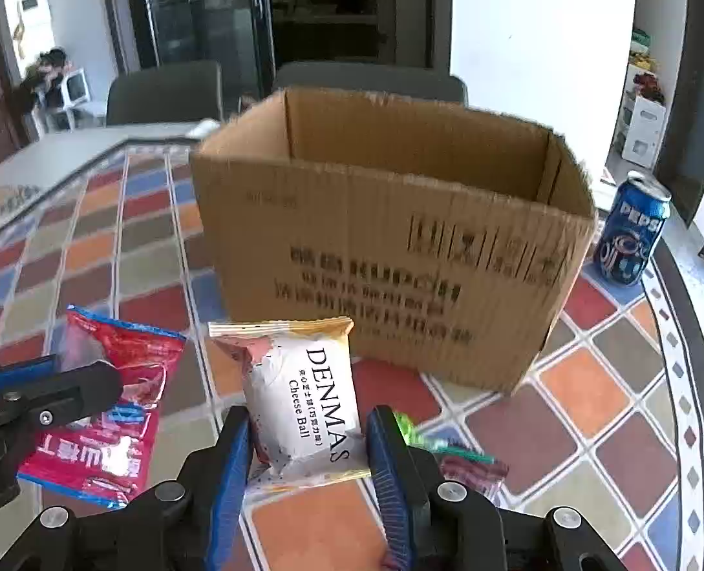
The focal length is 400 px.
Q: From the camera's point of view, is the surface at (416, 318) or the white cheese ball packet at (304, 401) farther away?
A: The surface at (416, 318)
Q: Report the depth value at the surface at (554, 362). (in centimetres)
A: 29 centimetres
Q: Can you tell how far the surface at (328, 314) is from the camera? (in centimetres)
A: 26 centimetres
